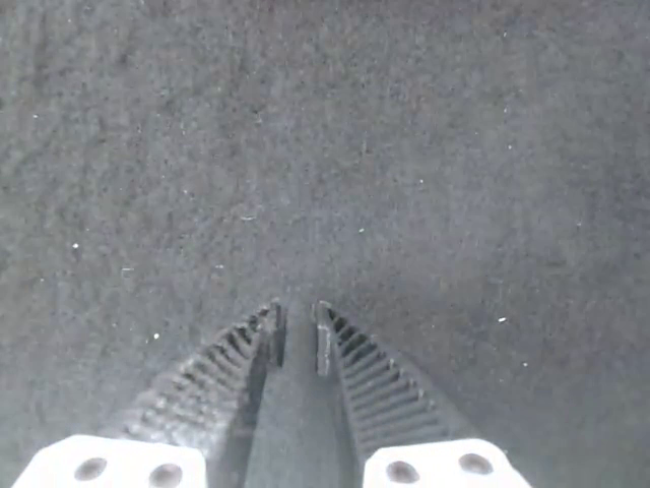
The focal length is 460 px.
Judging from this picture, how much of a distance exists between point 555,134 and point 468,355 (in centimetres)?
7.4

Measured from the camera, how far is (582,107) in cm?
14.7

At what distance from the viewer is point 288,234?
0.456 feet

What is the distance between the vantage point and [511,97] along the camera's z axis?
0.140m

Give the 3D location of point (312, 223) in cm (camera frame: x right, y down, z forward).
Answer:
(-0.2, -0.5, 13.9)

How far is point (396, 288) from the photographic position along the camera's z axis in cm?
13.9

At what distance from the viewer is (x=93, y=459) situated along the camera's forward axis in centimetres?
7.2

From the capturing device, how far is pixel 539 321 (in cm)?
13.9

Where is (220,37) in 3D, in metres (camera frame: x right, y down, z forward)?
(-0.029, -0.060, 0.138)

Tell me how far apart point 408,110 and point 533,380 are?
0.293ft

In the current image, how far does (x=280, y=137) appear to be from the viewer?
138 mm

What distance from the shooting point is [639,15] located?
5.70 inches

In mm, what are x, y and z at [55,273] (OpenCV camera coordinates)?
(-80, 10, 140)

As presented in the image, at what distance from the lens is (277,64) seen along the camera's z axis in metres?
0.137

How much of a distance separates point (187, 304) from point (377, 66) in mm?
91

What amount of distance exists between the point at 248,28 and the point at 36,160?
0.075 m

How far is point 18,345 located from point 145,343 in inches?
1.54

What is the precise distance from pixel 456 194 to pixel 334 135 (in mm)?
40
